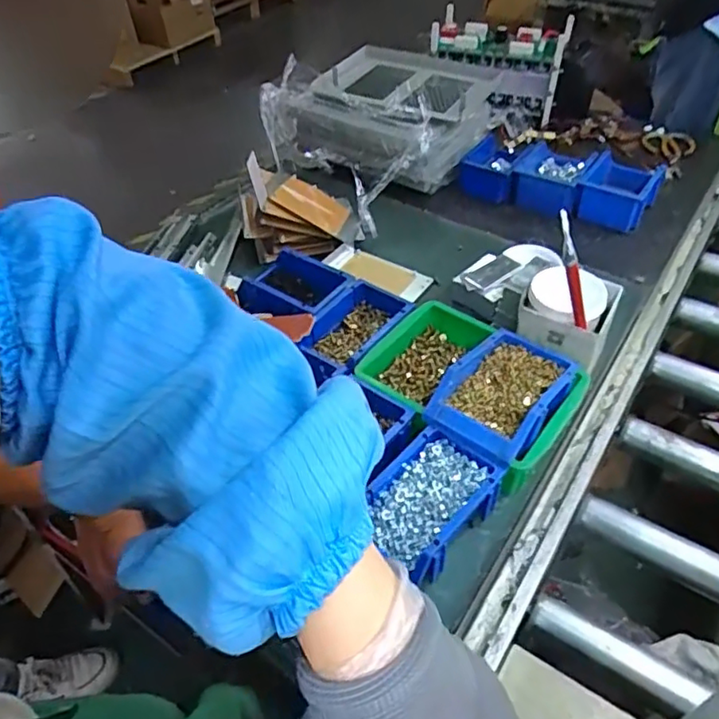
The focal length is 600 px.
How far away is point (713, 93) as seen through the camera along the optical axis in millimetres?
1225

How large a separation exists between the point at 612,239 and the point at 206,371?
97.8 centimetres

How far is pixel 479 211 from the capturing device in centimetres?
111.5

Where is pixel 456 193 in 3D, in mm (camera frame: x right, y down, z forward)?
(181, -309, 1125)

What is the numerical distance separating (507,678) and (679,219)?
0.850 metres

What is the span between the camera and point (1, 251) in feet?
0.718

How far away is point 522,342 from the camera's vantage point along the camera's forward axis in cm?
75.9

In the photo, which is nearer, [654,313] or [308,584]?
[308,584]

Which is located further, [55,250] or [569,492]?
[569,492]

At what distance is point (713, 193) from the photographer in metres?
1.115

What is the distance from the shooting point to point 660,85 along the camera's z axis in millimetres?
1331

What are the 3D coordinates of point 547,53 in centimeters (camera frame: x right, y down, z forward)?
(37.4, -60.8, 120.1)

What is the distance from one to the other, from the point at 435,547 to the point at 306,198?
636mm

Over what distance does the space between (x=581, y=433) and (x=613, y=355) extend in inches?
5.61

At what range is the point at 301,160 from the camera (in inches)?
44.07

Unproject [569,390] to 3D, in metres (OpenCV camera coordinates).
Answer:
(0.245, 0.036, 0.703)

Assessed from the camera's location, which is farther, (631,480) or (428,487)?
(631,480)

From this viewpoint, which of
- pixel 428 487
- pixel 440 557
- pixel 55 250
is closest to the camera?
pixel 55 250

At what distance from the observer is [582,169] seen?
107.1cm

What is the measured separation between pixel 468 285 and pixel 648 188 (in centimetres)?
39.2

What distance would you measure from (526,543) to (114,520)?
1.477 ft

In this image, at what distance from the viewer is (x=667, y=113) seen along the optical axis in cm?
132.3

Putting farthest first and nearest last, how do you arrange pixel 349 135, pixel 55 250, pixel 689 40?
1. pixel 689 40
2. pixel 349 135
3. pixel 55 250
